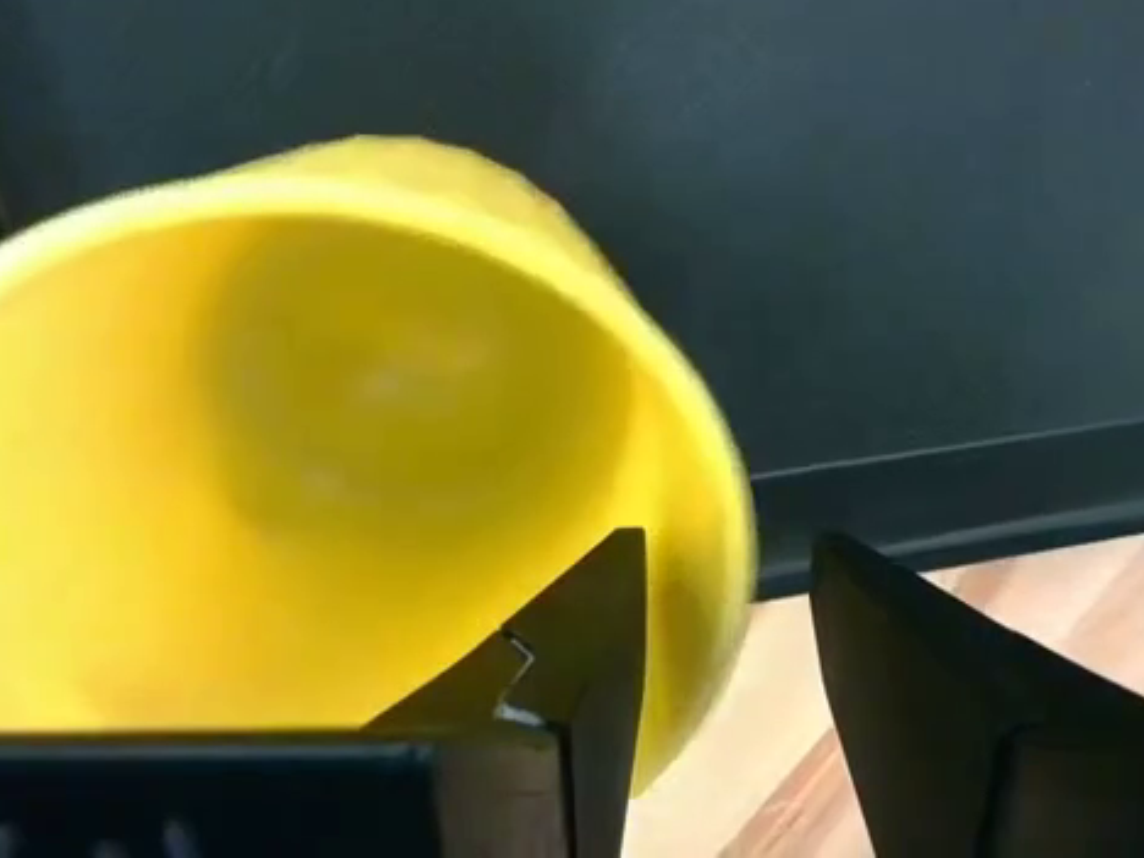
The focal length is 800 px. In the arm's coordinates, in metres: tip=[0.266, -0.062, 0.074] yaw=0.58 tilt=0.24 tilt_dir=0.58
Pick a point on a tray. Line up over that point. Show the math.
Tray: pixel (1008, 213)
Where the gripper would land: (732, 563)
Error right in the image ≈ 0.106 m
Error up in the image ≈ 0.037 m
Image right, in the arm's axes = (cos(yaw), sin(yaw)) = (cos(0.58), sin(0.58)) = (0.836, 0.548)
Image up, in the arm's axes = (-sin(yaw), cos(yaw)) = (-0.548, 0.836)
Move = error right × image right + error up × image up = 0.106 × (0.836, 0.548) + 0.037 × (-0.548, 0.836) = (0.068, 0.089) m
Target = tip + move = (0.266, -0.062) + (0.068, 0.089) = (0.334, 0.027) m
Length of the move = √(0.068² + 0.089²) = 0.112 m
Lined up to begin with (within 0.02 m)? 0.112 ≥ 0.02, so no
